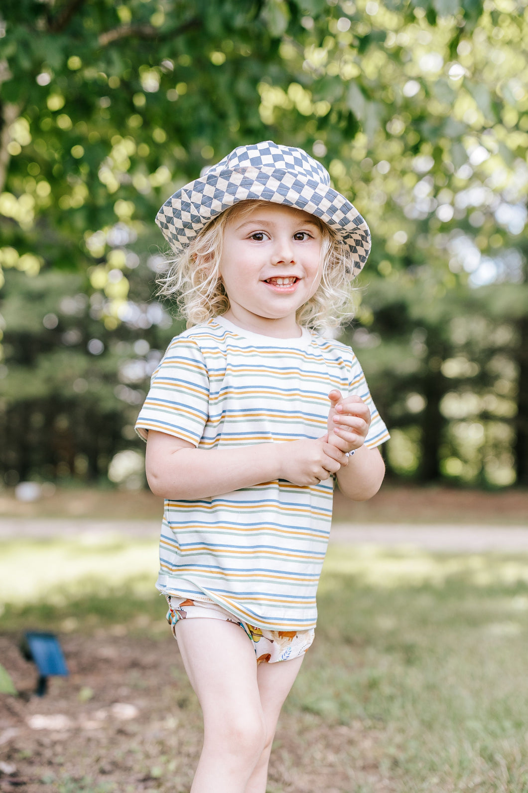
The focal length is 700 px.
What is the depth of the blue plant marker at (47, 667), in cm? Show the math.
Edge pixels: (25, 632), (46, 692)
Real size parallel to the image plane ≈ 31.2 cm
Apparent size = √((46 − 25)² + (692 − 632)²) = 64 px
Depth = focal length × real size ÷ apparent size = 700 × 31.2 ÷ 64 = 341.2 cm
